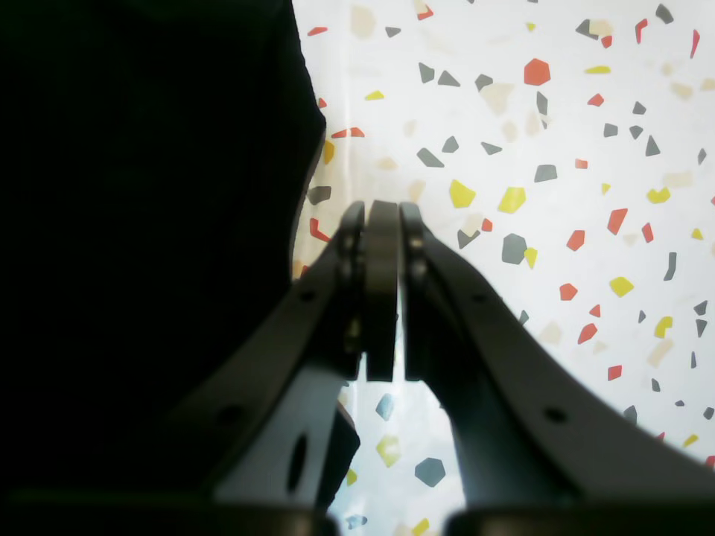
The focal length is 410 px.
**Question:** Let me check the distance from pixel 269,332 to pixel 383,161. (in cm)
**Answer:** 11.9

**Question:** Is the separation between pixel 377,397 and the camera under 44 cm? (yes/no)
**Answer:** yes

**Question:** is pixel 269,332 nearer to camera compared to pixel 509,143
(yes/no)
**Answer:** yes

